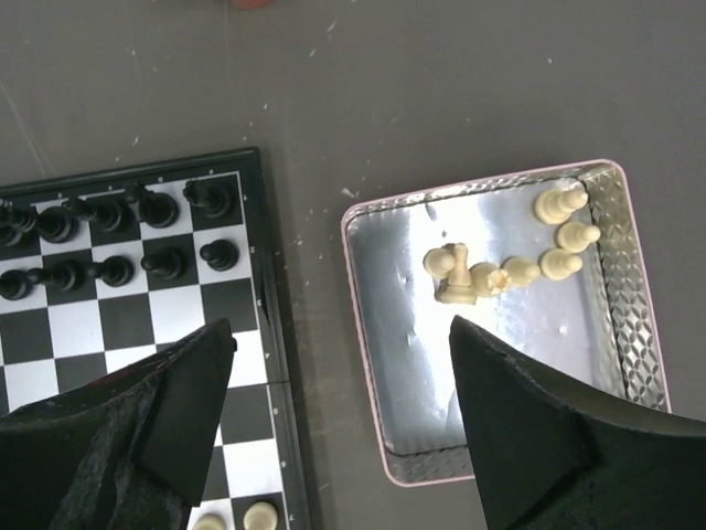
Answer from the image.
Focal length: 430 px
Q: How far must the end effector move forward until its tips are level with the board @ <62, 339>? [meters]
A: 0.070 meters
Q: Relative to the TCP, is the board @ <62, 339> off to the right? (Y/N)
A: N
